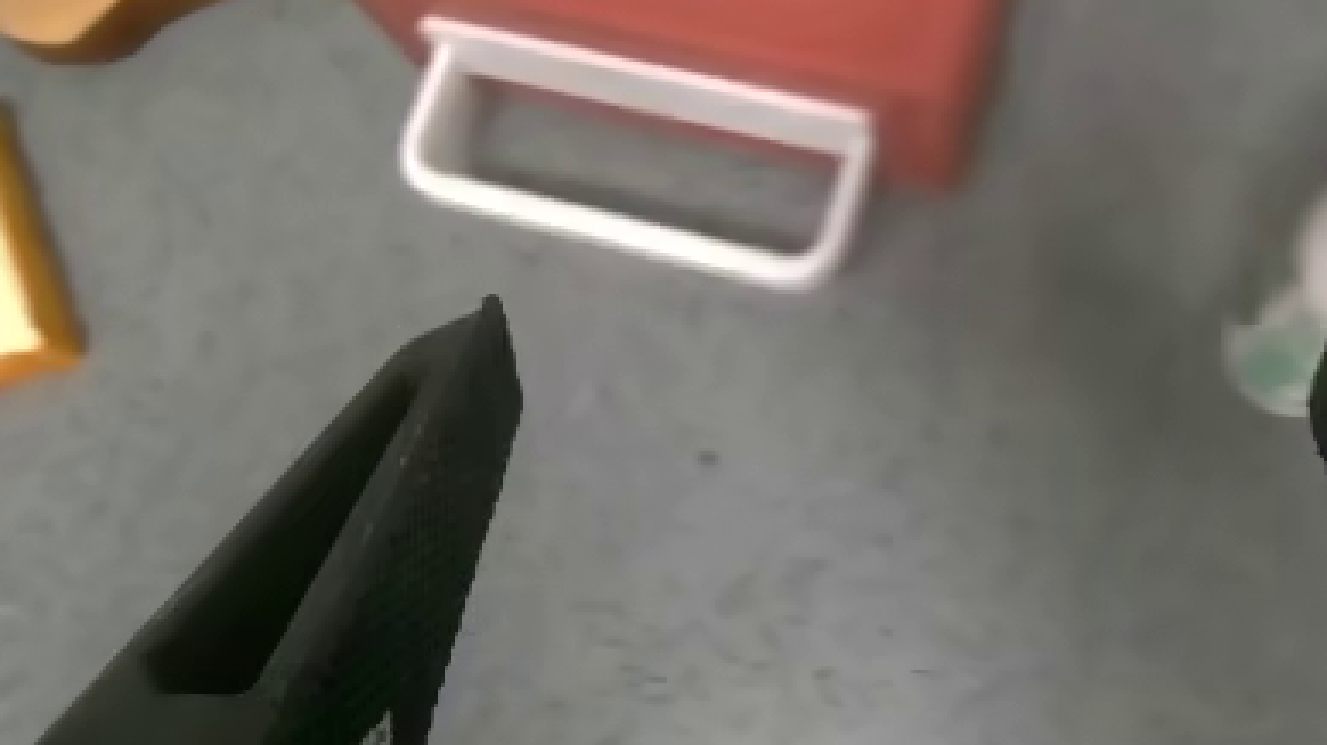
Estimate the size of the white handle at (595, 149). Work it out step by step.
True size ≈ 15.1 cm
Edges: (413, 109), (861, 208)
Apparent size = sqrt((861 - 413)^2 + (208 - 109)^2) = 459 px
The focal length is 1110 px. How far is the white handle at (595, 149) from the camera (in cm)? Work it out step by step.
Depth = focal length * true size / apparent size = 1110 * 15.1 / 459 = 36.5 cm
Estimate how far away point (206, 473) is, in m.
0.39
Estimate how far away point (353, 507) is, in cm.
8.8
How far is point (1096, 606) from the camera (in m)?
0.35
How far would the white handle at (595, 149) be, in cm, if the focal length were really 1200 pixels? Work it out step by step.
Depth = focal length * true size / apparent size = 1200 * 15.1 / 459 = 39.5 cm
